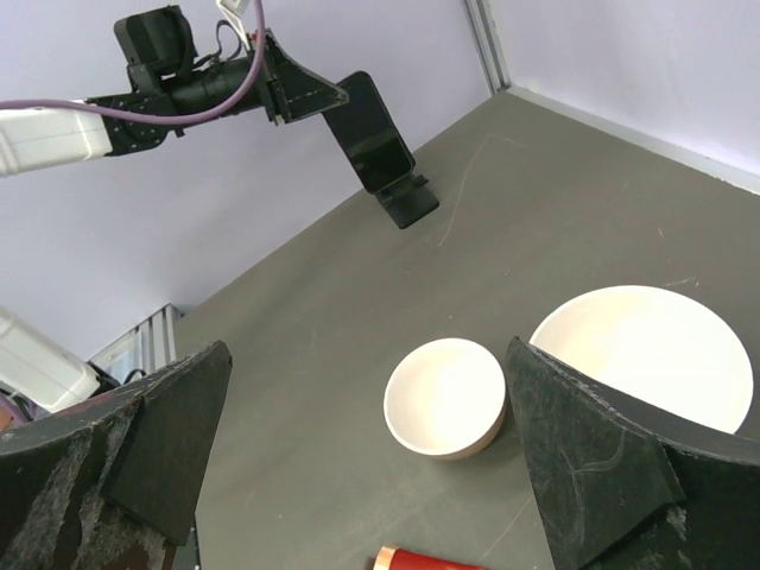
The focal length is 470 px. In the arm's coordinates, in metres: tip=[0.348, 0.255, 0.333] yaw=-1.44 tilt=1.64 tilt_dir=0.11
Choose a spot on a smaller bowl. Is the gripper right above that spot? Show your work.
Smaller bowl: at (447, 391)
Where the gripper would land: below the image
Offset right in the image ≈ -0.047 m
Offset up in the image ≈ 0.165 m
Image right, in the arm's axes = (cos(yaw), sin(yaw)) = (cos(-1.44), sin(-1.44)) = (0.130, -0.991)
Image up, in the arm's axes = (-sin(yaw), cos(yaw)) = (0.991, 0.130)
Move = offset right · image right + offset up · image up = -0.047 · (0.130, -0.991) + 0.165 · (0.991, 0.130) = (0.157, 0.068) m
Target = tip + move = (0.348, 0.255) + (0.157, 0.068) = (0.505, 0.323) m
Length of the move = √(0.157² + 0.068²) = 0.171 m
Lined up (within 0.02 m)? 0.171 ≥ 0.02, so no
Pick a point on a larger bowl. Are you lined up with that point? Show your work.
Larger bowl: at (650, 343)
Where the gripper would land: below the image
Offset right in the image ≈ 0.141 m
Offset up in the image ≈ 0.154 m
Image right, in the arm's axes = (cos(yaw), sin(yaw)) = (cos(-1.44), sin(-1.44)) = (0.130, -0.991)
Image up, in the arm's axes = (-sin(yaw), cos(yaw)) = (0.991, 0.130)
Move = offset right · image right + offset up · image up = 0.141 · (0.130, -0.991) + 0.154 · (0.991, 0.130) = (0.171, -0.120) m
Target = tip + move = (0.348, 0.255) + (0.171, -0.120) = (0.519, 0.135) m
Length of the move = √(0.171² + (-0.120)²) = 0.209 m
Lined up (within 0.02 m)? 0.209 ≥ 0.02, so no
